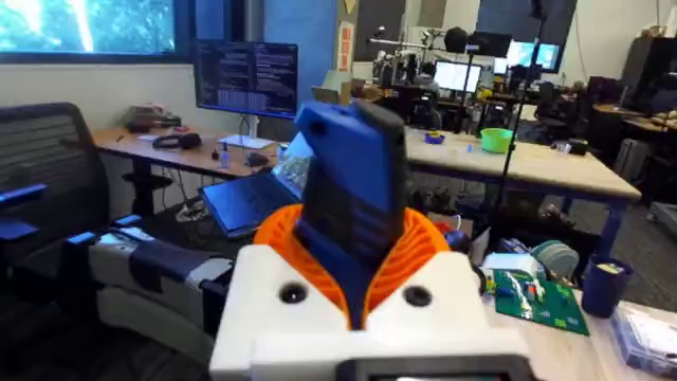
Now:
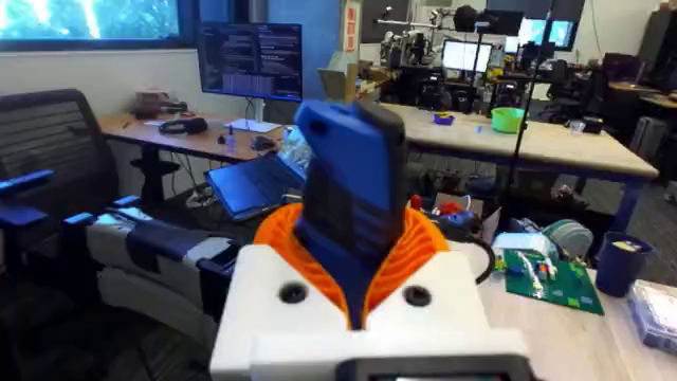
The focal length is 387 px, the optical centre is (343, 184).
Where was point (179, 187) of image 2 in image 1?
[169, 202]
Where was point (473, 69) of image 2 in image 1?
[463, 89]
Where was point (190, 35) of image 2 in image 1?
[187, 51]
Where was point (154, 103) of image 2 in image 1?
[148, 117]
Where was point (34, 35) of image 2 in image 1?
[26, 47]
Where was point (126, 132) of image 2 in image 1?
[119, 146]
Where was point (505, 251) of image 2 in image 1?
[494, 271]
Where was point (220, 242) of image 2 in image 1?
[222, 264]
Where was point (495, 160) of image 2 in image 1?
[484, 179]
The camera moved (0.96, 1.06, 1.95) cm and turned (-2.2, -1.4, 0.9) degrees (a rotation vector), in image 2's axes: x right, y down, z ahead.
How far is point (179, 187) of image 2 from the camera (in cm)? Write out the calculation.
Match in image 1: (169, 202)
Lens distortion: small
Without the rotation = (169, 202) rotated by (2.2, 1.4, -0.9) degrees = (181, 190)
Shift in y = 190 - 187 = 3 px, too small to triangulate
Depth by eye: about 279.6 cm
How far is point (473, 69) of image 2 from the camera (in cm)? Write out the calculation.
Match in image 1: (463, 89)
Lens distortion: small
Without the rotation = (463, 89) rotated by (2.2, 1.4, -0.9) degrees = (473, 70)
Shift in y = 70 - 69 = 1 px, too small to triangulate
Depth by eye: about 449.9 cm
